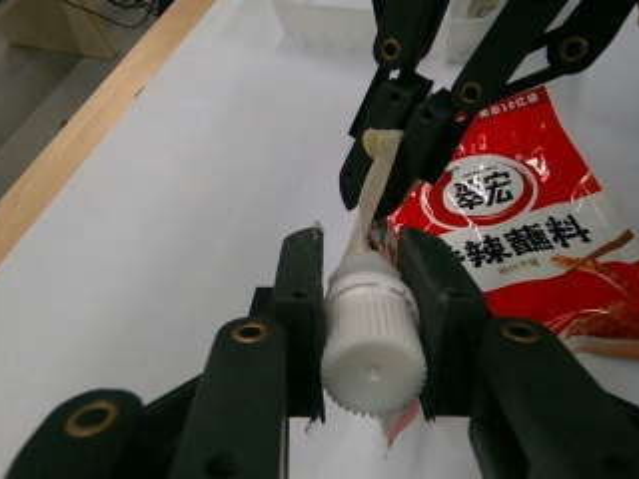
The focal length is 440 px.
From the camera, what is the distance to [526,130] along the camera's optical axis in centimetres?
34.0

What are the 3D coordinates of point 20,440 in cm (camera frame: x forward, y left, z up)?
(29.5, 20.6, -13.9)

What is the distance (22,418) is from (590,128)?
0.476 meters

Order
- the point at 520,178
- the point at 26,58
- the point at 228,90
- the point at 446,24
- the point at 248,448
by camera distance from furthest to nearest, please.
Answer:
the point at 26,58 → the point at 228,90 → the point at 446,24 → the point at 520,178 → the point at 248,448

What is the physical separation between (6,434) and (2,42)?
6.711ft

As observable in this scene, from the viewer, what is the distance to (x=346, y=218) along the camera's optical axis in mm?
339

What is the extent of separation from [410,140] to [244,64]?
1.265 feet

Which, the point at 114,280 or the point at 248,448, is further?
the point at 114,280

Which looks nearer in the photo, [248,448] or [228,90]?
[248,448]

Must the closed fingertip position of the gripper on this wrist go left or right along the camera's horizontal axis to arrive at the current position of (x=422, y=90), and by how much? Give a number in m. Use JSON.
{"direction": "right", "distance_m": 0.020}

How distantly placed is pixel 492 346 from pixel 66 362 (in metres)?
0.339

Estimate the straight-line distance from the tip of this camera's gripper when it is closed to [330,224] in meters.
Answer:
0.226

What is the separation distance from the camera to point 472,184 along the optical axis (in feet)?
1.087

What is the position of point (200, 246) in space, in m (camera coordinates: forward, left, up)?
(0.350, 0.096, -0.006)

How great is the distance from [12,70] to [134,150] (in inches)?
66.19

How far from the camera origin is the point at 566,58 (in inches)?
3.95

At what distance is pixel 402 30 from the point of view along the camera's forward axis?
0.372ft

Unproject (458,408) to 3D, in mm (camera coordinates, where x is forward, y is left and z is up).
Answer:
(79, -25, -31)

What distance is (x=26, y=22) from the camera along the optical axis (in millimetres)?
1563

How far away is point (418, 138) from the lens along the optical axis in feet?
0.392

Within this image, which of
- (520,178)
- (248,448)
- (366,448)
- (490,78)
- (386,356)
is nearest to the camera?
(248,448)

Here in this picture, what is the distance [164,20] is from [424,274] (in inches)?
23.75

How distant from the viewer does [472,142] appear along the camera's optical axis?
1.135 ft

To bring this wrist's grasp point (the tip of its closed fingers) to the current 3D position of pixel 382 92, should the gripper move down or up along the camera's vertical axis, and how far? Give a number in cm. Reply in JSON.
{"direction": "up", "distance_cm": 4.7}

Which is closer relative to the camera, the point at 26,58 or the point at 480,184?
the point at 480,184

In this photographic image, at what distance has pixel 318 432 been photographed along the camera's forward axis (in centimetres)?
26.6

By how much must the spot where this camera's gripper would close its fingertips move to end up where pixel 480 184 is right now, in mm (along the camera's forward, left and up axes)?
(216, -113, 49)
